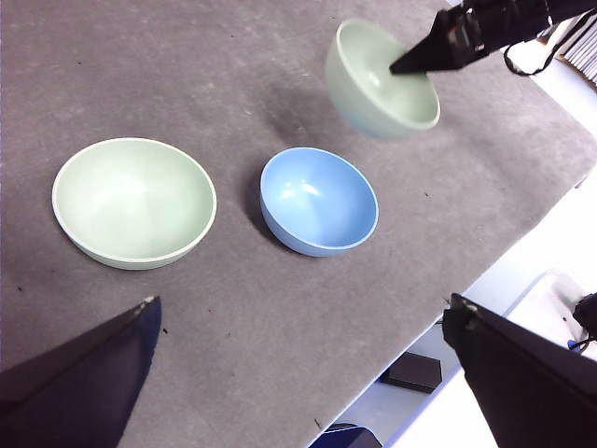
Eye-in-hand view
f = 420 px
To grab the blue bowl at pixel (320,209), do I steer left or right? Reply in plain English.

In the photo, the blue bowl at pixel (320,209) is found to the right of the gripper.

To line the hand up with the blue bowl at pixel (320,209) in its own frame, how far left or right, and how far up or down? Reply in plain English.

The sideways and vertical offset from the gripper's axis to the blue bowl at pixel (320,209) is 18 mm right and 91 mm down.

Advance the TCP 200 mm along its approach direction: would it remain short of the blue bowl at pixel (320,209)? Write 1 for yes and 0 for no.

1

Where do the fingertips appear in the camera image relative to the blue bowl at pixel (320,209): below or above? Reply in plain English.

In the camera image, the fingertips are below the blue bowl at pixel (320,209).

